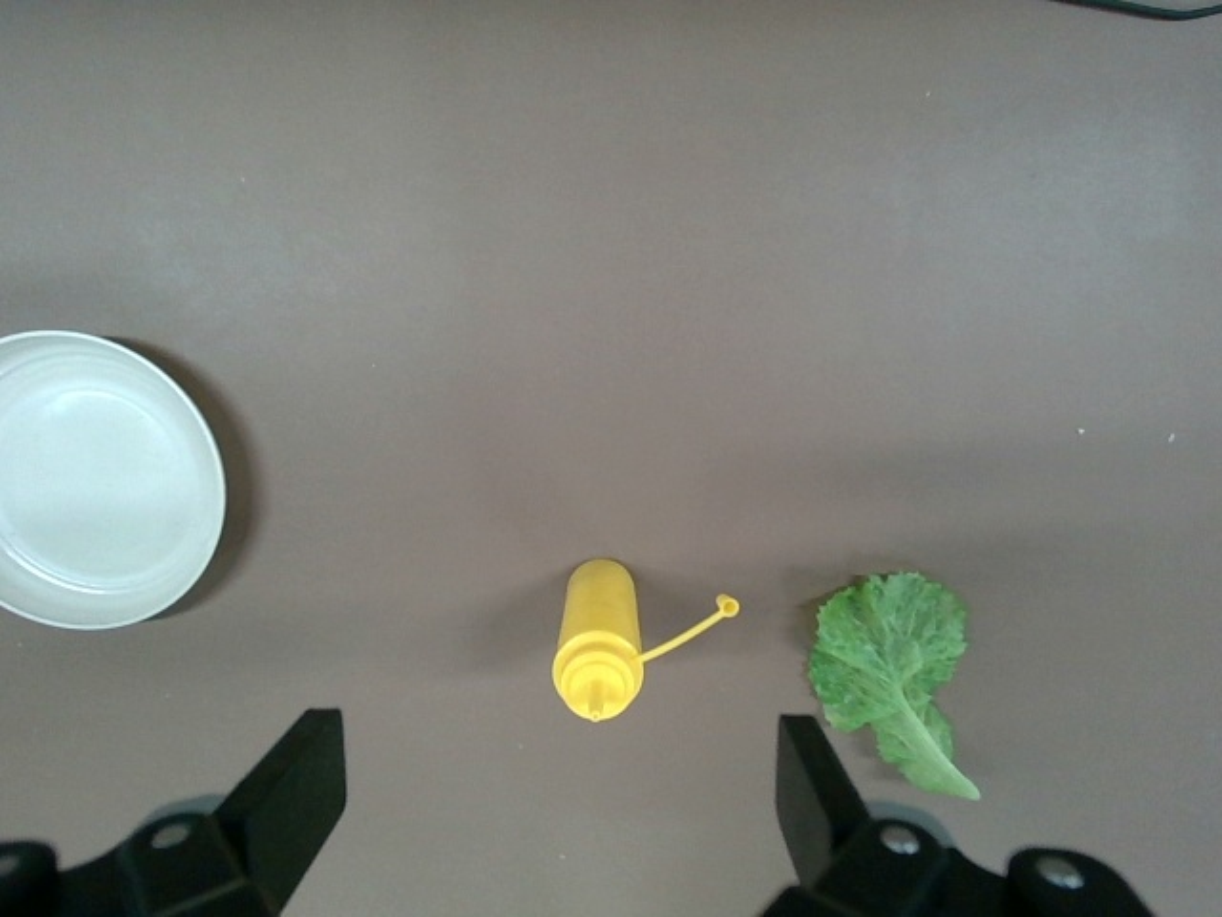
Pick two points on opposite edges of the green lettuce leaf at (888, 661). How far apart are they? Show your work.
Actual size ≈ 13.9 cm
Edges: (882, 576), (896, 765)
Size in pixels = √((896 − 882)² + (765 − 576)²) = 190 px
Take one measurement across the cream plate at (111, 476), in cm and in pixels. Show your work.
Actual size ≈ 19.1 cm
Edges: (112, 344), (112, 627)
Size in pixels = 627 − 344 = 283 px
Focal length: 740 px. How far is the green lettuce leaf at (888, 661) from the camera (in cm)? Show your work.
Depth = focal length × actual size ÷ size in pixels = 740 × 13.9 ÷ 190 = 54.1 cm
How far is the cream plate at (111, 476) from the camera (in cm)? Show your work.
Depth = focal length × actual size ÷ size in pixels = 740 × 19.1 ÷ 283 = 49.9 cm
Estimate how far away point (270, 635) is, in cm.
52.4
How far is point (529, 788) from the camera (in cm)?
54.8
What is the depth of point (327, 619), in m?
0.52
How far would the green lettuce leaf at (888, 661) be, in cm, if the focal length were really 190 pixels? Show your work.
Depth = focal length × actual size ÷ size in pixels = 190 × 13.9 ÷ 190 = 13.9 cm
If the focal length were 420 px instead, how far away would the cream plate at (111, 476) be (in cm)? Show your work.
Depth = focal length × actual size ÷ size in pixels = 420 × 19.1 ÷ 283 = 28.3 cm
